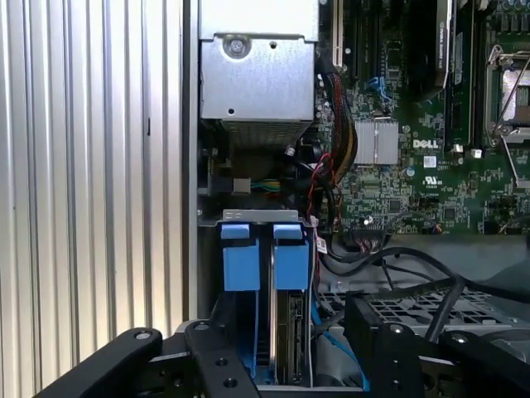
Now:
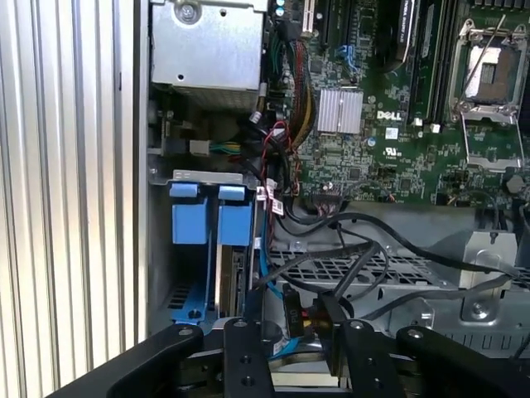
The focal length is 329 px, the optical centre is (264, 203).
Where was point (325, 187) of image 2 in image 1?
[365, 222]
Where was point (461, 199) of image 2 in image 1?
[511, 226]
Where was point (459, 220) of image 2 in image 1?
[510, 250]
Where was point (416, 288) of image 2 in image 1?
[487, 328]
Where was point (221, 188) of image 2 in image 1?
[275, 227]
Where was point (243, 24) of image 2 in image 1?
[294, 55]
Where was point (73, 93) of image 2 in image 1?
[102, 140]
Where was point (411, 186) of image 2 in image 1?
[455, 215]
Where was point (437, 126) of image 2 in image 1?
[479, 151]
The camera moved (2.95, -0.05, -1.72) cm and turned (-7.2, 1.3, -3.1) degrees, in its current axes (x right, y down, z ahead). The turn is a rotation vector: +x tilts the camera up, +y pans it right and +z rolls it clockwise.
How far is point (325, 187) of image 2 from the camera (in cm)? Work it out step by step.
Match in image 1: (365, 222)
Lens distortion: small
With the camera's turn undone = (365, 222) rotated by (7.2, -1.3, 3.1) degrees = (357, 186)
Shift in x = 357 − 325 = 32 px
Pixels from centre = 357 − 264 = 93 px
Depth = (focal length × move right − pixels from centre × move ahead) / shift = (329 × 2.95 − 93 × (-1.72)) / 32 = (970.55 − (-159.96)) / 32 = 1130.51 / 32 = 35.3 cm
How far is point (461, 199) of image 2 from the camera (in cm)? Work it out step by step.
Match in image 1: (511, 226)
Lens distortion: small
With the camera's turn undone = (511, 226) rotated by (7.2, -1.3, 3.1) degrees = (498, 197)
Shift in x = 498 − 461 = 37 px
Pixels from centre = 498 − 264 = 234 px
Depth = (focal length × move right − pixels from centre × move ahead) / shift = (329 × 2.95 − 234 × (-1.72)) / 37 = (970.55 − (-402.48)) / 37 = 1373.03 / 37 = 37.1 cm
